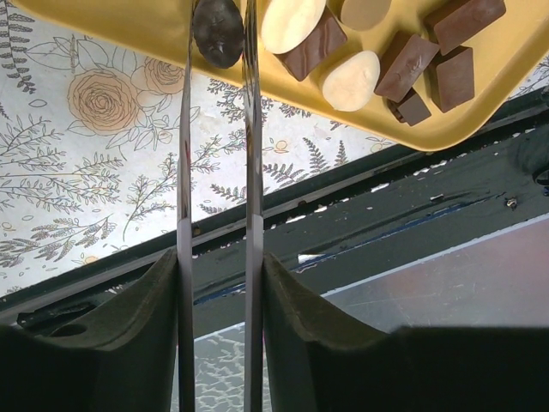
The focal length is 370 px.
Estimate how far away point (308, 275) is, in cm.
35.5
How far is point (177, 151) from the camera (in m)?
0.242
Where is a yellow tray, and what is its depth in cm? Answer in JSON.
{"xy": [144, 25], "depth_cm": 18.4}
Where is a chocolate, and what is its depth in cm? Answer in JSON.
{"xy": [407, 57], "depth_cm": 20.4}
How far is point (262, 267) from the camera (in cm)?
12.0
